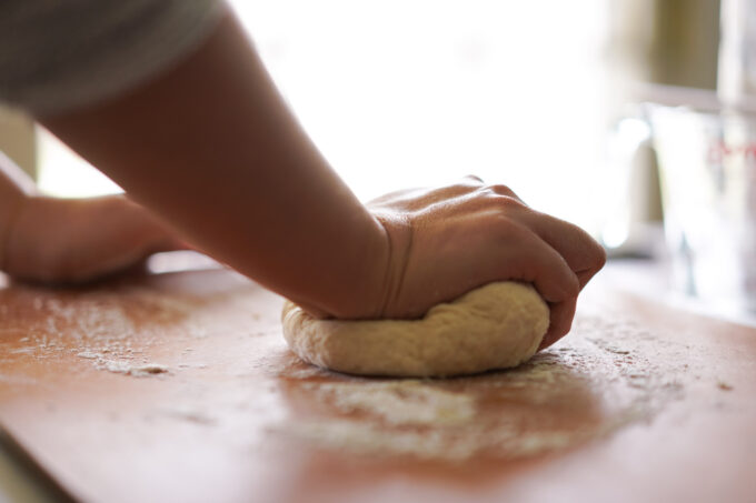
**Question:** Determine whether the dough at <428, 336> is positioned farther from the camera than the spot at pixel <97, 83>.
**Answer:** yes

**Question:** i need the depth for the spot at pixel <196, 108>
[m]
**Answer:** ~0.499 metres

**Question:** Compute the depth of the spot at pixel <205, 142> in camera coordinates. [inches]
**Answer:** ~20.0 inches

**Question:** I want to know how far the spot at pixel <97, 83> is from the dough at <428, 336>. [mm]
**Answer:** ~249 millimetres

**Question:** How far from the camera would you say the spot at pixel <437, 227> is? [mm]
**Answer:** ~634 millimetres

